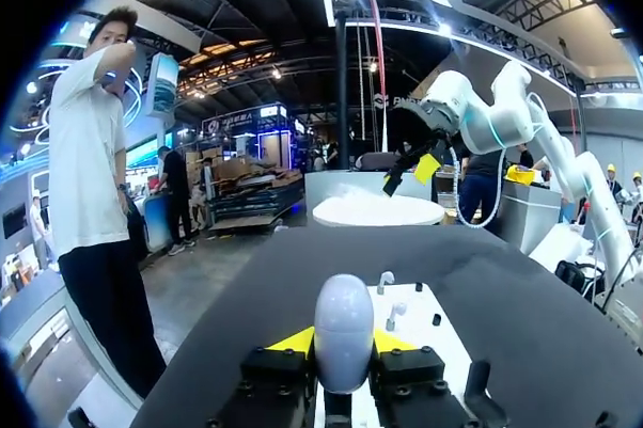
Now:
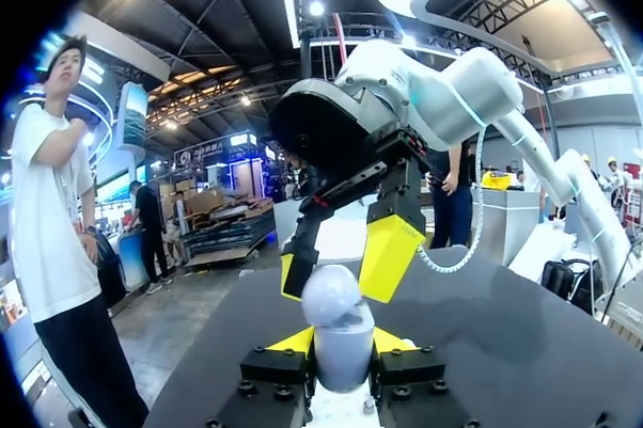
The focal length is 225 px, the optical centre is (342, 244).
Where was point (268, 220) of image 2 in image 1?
[295, 190]
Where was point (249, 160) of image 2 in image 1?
[278, 132]
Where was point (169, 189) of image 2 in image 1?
[195, 156]
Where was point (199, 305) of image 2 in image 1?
[221, 268]
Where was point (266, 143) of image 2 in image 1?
[296, 116]
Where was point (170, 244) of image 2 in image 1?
[195, 209]
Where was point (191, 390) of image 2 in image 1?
[234, 315]
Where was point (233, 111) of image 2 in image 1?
[263, 83]
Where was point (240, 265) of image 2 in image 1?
[264, 231]
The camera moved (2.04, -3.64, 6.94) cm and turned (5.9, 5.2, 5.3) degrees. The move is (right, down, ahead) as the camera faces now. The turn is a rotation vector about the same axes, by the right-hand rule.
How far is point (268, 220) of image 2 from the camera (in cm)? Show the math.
Match in image 1: (295, 190)
Lens distortion: small
Corrected for the turn = (295, 190) rotated by (-5.9, -5.2, -5.3) degrees = (271, 218)
Parallax in x = 271 - 268 = 3 px, too small to triangulate
Depth by eye ≈ 316.2 cm
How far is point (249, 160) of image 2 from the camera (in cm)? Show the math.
Match in image 1: (278, 132)
Lens distortion: too large to triangulate
Depth by eye ≈ 454.3 cm
